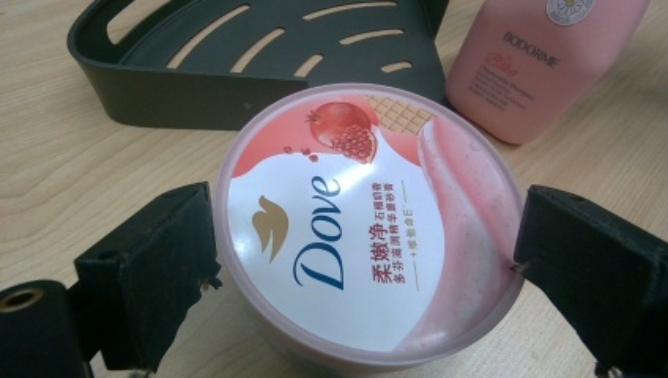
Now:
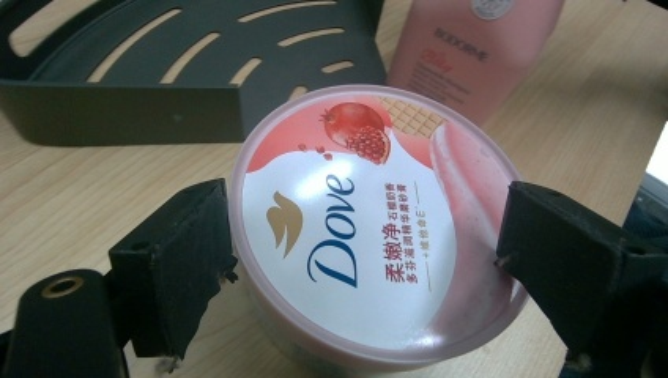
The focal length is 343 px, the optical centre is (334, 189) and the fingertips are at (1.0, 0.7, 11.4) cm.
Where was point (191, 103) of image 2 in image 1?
[258, 92]
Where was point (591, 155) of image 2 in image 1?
[658, 171]
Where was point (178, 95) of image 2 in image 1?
[246, 84]
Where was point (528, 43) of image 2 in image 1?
[604, 49]
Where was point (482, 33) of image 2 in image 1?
[555, 39]
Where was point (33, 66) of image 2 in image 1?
[123, 52]
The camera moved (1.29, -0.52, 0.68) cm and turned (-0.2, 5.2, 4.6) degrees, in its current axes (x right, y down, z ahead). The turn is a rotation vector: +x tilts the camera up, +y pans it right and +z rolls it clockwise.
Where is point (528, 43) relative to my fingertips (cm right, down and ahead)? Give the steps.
In image 1: (604, 49)
Lens distortion: small
Without the rotation = (604, 49) rotated by (0.2, -5.2, -4.6) degrees = (546, 38)
Parallax in x = 546 - 528 = 18 px
Pixels from centre = 546 - 334 = 212 px
Depth = (focal length * move right - pixels from centre * move ahead) / parallax = (343 * 1.29 - 212 * 0.68) / 18 = (442.47 - 144.16) / 18 = 298.31 / 18 = 16.6 cm
Right of the camera: about 9.5 cm
Down from the camera: about -7.2 cm
Offset = (right, down, depth) - fingertips = (9.5, -7.2, 16.6) - (1.0, 0.7, 11.4) = (8.5, -7.9, 5.2) cm
Between the fingers? no
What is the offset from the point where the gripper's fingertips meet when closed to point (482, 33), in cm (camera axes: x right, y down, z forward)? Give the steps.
In image 1: (555, 39)
Lens distortion: small
Without the rotation = (555, 39) rotated by (0.2, -5.2, -4.6) degrees = (502, 30)
Parallax in x = 502 - 482 = 20 px
Pixels from centre = 502 - 334 = 168 px
Depth = (focal length * move right - pixels from centre * move ahead) / parallax = (343 * 1.29 - 168 * 0.68) / 20 = (442.47 - 114.24) / 20 = 328.23 / 20 = 16.4 cm
Right of the camera = (x - centre x) * depth / focal length = (482 - 334) * 16.4 / 343 = 7.1 cm
Down from the camera = (y - centre y) * depth / focal length = (33 - 189) * 16.4 / 343 = -7.5 cm
Offset = (right, down, depth) - fingertips = (7.1, -7.5, 16.4) - (1.0, 0.7, 11.4) = (6.1, -8.2, 5.0) cm
Between the fingers? no
